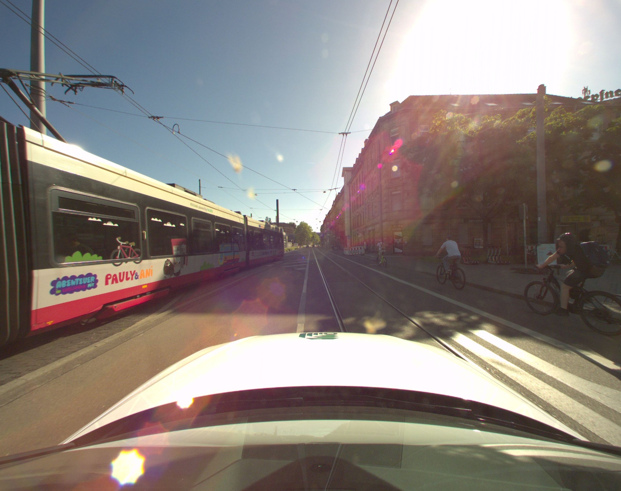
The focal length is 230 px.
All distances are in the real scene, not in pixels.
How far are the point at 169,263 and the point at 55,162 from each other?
3.24 meters

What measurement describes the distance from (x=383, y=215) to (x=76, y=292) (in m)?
26.7

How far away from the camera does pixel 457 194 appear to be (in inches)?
713

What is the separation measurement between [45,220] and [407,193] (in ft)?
85.2

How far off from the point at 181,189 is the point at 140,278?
12.7 feet

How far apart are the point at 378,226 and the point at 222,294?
25.2 meters

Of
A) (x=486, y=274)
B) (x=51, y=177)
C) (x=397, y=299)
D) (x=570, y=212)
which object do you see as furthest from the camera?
(x=570, y=212)

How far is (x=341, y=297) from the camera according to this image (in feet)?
22.1

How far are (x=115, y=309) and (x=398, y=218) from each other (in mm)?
24695

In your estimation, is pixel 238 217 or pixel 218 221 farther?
pixel 238 217

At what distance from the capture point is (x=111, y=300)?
4.73 m

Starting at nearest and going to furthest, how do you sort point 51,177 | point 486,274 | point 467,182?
point 51,177, point 486,274, point 467,182

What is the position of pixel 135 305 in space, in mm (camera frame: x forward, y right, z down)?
(5482, -3992, 1350)

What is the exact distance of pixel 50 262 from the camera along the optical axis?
3.71 metres

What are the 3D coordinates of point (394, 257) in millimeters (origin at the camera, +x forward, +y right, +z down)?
(22622, 8212, 1150)

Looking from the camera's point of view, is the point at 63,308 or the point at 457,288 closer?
the point at 63,308

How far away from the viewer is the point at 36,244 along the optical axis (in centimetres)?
356

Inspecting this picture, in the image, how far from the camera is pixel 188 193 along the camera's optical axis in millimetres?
8520

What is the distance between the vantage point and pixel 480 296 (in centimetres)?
664

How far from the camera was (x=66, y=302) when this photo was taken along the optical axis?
387 centimetres

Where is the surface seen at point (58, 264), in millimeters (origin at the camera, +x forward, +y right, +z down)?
(3787, -3951, 298)

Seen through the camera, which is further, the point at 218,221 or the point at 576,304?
the point at 218,221

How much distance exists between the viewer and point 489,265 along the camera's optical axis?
13795 mm
